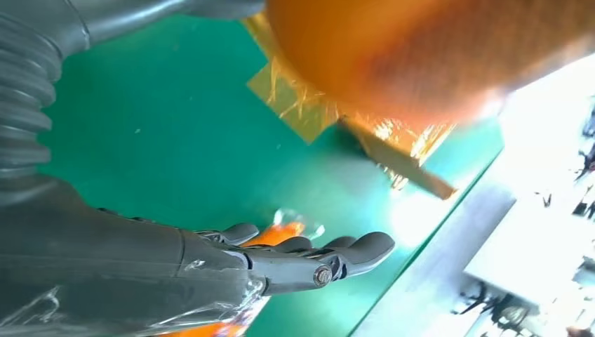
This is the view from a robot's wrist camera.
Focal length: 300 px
In this image, the depth of the spot at (251, 217) is roughly 282 mm.
The additional distance from the camera to the spot at (335, 213), beyond the spot at (266, 125), is 90 mm.
Seen from the camera, the spot at (353, 222) lies at a depth of 377 mm.
Measured from the camera, the spot at (257, 219) is 287 mm away.
The spot at (330, 180) sits 329 mm from the camera.
From the spot at (266, 125) to the spot at (353, 222) it is 182 mm.
